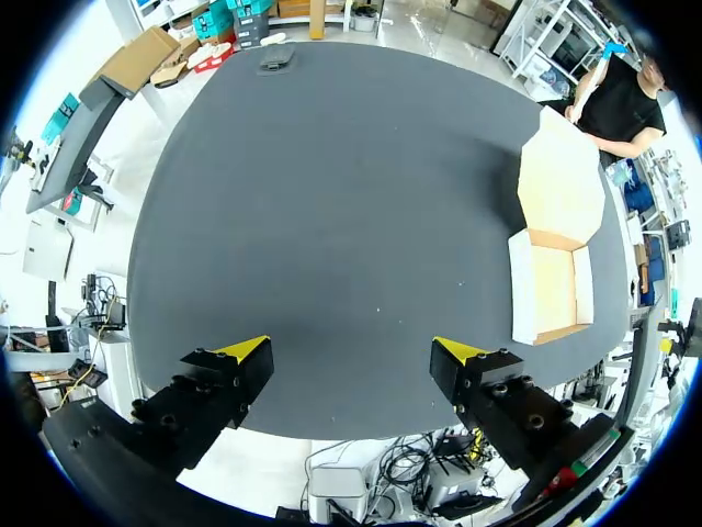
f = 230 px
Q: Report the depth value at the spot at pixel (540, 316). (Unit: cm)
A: 25.2 centimetres.
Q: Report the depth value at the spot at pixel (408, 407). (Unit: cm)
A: 22.0 centimetres.
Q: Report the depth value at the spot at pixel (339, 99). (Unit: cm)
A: 30.1 centimetres.
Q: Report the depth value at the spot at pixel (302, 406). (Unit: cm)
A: 21.1 centimetres.
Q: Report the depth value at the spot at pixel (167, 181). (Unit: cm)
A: 25.0 centimetres.
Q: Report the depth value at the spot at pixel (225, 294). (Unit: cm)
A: 22.9 centimetres.
